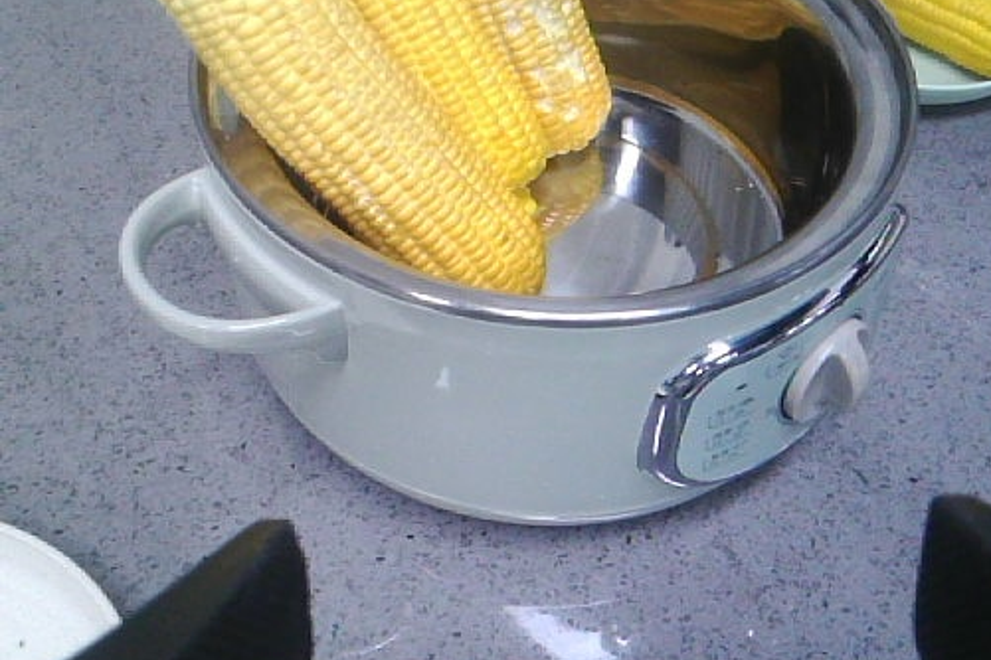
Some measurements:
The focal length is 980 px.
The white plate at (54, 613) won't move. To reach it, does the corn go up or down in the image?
down

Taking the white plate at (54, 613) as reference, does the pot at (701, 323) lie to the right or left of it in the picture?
right

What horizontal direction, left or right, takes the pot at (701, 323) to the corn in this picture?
left

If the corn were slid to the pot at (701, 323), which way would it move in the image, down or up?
down

